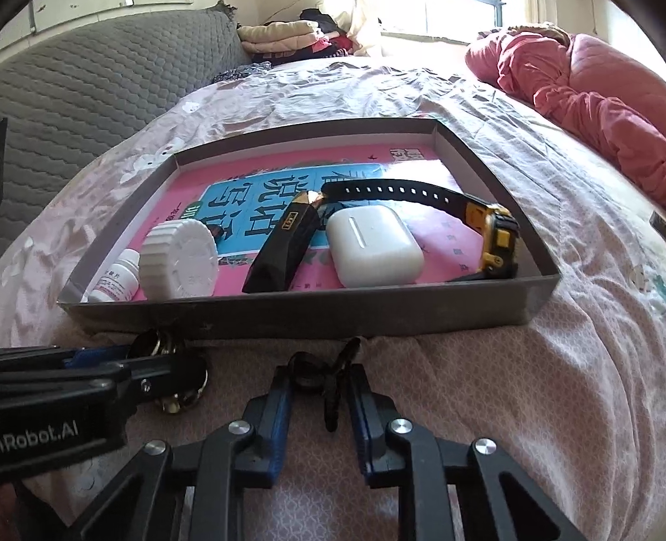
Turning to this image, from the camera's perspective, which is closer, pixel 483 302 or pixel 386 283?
pixel 483 302

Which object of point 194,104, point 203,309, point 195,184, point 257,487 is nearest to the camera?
point 257,487

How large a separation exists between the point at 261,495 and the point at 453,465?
2.98 inches

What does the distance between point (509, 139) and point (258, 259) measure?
1.249ft

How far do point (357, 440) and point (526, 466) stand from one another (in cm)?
7.7

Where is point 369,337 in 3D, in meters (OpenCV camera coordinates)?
(0.017, 0.031, 0.128)

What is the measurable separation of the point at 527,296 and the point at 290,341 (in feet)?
0.373

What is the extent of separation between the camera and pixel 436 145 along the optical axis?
0.839ft

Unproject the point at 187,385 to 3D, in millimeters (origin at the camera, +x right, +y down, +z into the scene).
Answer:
(-65, 50, 105)

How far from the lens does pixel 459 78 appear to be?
22.98 inches

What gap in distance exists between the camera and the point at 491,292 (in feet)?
0.335

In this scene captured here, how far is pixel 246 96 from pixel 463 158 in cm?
59.6

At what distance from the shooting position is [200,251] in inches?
5.34

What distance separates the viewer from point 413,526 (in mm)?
37

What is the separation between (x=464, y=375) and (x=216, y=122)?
21.80 inches

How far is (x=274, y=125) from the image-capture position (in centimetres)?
38.9

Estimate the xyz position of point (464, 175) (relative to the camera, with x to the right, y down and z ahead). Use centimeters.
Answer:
(10.8, -8.0, 20.4)

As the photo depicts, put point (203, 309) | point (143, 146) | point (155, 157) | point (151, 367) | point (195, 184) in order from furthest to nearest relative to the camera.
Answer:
point (143, 146), point (155, 157), point (195, 184), point (203, 309), point (151, 367)

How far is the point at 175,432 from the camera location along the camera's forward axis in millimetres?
100

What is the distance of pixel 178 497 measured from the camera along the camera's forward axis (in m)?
0.050

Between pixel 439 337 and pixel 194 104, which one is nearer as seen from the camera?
pixel 439 337

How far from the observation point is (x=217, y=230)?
0.587 ft

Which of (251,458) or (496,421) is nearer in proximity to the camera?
(251,458)
